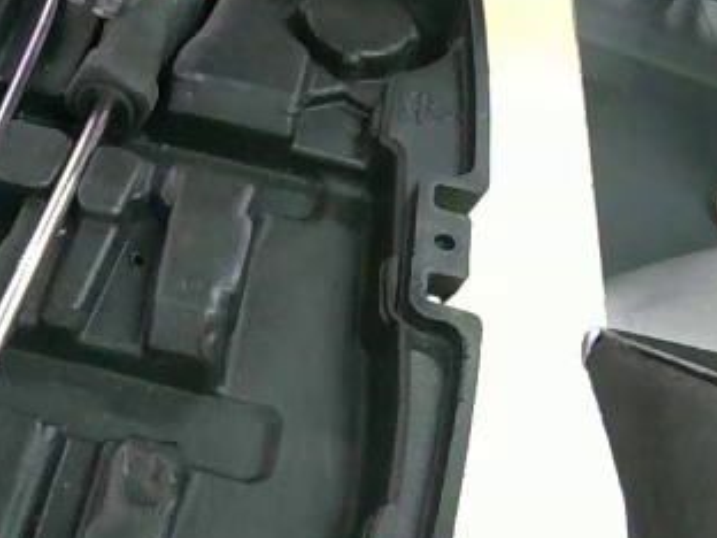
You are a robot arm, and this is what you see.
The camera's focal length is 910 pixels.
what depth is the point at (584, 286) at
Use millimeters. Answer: 256 mm
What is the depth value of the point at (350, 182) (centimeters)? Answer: 24.9 cm
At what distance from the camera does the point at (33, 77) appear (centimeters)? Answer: 23.1 cm
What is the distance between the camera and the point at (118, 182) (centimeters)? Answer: 21.0 cm
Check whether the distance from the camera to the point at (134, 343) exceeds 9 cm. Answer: Yes
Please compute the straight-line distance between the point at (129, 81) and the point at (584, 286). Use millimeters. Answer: 132 mm
